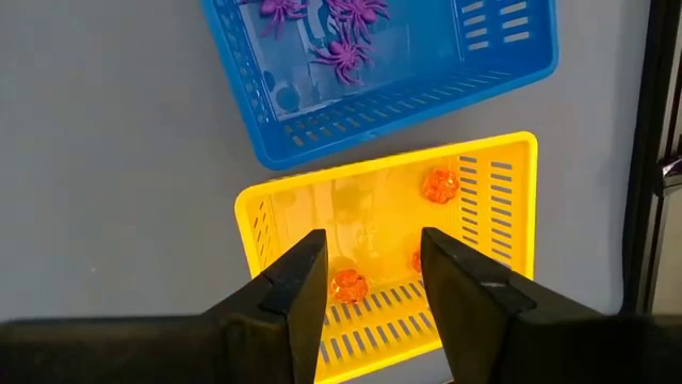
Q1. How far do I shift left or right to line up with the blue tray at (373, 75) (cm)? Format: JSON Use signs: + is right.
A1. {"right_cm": 1.0}

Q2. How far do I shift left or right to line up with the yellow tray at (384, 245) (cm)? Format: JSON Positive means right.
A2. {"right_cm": 2.0}

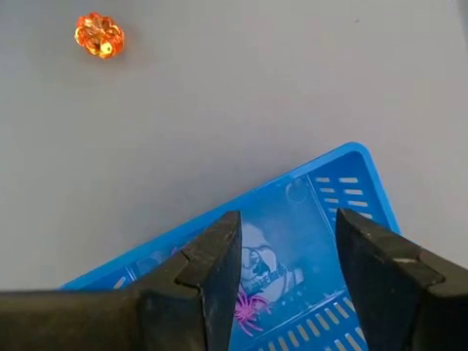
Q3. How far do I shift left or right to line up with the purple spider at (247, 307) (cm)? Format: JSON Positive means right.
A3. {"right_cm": -1.6}

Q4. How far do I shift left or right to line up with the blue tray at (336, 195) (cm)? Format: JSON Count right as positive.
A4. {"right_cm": 3.6}

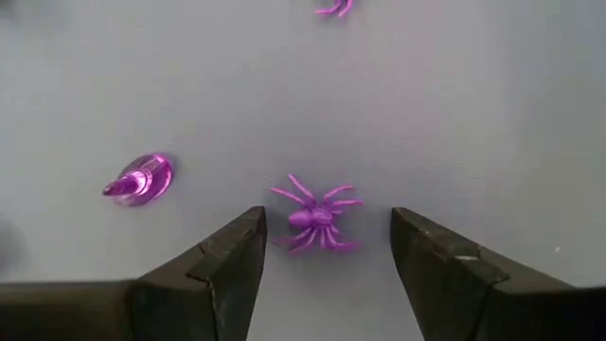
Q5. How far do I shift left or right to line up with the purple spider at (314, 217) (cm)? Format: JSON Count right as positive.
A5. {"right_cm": -0.6}

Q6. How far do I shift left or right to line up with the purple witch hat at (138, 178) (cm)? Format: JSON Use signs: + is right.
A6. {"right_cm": -6.4}

